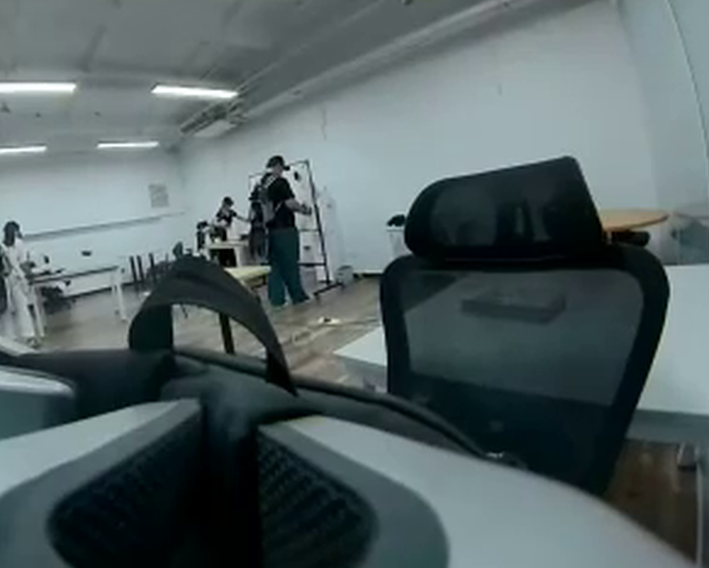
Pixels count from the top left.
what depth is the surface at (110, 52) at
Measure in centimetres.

324.2 centimetres

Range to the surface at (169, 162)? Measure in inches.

216.4 inches

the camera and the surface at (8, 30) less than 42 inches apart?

no

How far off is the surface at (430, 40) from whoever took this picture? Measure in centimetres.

350.5 centimetres

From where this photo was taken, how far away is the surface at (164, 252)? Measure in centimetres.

560.9 centimetres

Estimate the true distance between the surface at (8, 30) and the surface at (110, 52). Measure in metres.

1.327 metres

